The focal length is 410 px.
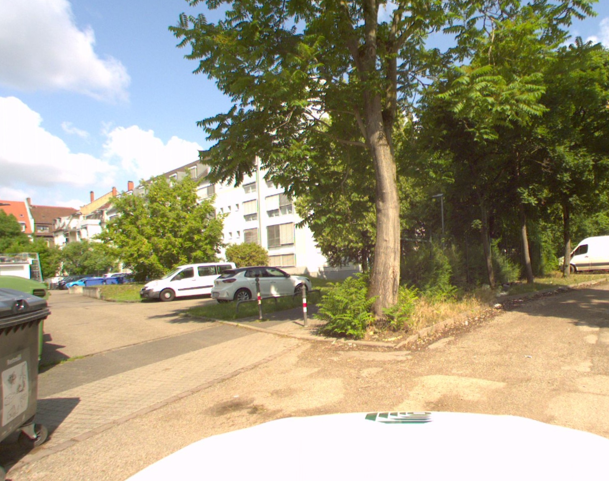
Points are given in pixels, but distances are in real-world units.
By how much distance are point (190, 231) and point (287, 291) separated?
15240 mm

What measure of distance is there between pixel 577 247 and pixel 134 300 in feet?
92.2

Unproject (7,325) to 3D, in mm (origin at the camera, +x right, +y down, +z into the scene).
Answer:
(-2159, 637, 3591)

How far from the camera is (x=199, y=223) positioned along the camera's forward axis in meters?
31.1

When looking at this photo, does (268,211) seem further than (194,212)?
Yes

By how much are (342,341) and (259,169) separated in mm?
5069

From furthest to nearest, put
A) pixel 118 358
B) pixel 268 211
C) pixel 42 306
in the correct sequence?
pixel 268 211 → pixel 118 358 → pixel 42 306

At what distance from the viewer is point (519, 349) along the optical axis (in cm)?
575

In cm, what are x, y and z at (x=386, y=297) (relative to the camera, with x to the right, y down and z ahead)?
(167, 111, 793)

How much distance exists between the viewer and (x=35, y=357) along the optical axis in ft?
12.3

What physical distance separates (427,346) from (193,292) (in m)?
18.7

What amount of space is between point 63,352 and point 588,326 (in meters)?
8.32

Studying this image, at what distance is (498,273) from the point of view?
1559 centimetres

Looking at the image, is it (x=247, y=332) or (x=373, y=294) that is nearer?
(x=373, y=294)

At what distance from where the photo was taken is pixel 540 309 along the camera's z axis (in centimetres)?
961

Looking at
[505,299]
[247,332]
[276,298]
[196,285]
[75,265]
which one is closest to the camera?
[247,332]

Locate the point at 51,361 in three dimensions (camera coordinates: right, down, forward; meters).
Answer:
(-2.11, 1.04, 4.02)

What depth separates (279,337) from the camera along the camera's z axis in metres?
8.54

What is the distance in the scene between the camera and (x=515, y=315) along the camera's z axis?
348 inches

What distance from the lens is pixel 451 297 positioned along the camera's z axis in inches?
413

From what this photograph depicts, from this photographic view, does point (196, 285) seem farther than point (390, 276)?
Yes

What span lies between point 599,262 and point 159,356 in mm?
28049

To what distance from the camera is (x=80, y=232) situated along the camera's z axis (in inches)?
3527
